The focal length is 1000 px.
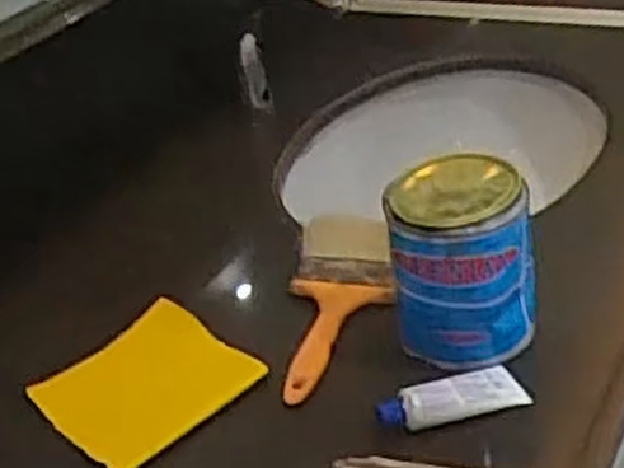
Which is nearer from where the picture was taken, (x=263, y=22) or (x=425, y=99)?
(x=425, y=99)

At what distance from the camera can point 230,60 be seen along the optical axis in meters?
1.282

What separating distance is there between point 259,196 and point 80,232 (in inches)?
9.49

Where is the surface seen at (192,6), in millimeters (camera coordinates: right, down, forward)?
(-158, -299, 1305)

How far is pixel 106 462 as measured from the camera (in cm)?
72.1

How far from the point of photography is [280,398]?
2.497 ft

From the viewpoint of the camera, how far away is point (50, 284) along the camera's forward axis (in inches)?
51.81

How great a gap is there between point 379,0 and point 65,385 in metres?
0.810

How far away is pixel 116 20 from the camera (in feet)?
4.030

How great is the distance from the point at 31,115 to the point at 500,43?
0.611 metres

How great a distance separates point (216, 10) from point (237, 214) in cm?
27.6

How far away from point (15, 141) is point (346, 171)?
412 millimetres

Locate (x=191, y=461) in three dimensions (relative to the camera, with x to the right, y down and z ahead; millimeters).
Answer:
(-85, 160, 710)

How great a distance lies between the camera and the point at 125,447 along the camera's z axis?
28.65 inches

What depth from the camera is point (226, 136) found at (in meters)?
1.307

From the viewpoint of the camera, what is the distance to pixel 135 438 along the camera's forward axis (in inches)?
28.83

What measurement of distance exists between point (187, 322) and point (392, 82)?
0.508 meters

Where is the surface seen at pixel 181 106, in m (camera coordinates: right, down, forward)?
(-0.168, -0.164, 1.274)

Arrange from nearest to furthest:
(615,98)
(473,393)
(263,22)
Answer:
(473,393) → (615,98) → (263,22)

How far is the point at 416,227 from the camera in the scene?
709 mm

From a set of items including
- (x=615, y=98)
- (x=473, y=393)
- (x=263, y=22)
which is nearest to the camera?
(x=473, y=393)

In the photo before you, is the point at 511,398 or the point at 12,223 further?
the point at 12,223

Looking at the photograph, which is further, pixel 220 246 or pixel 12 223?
pixel 220 246
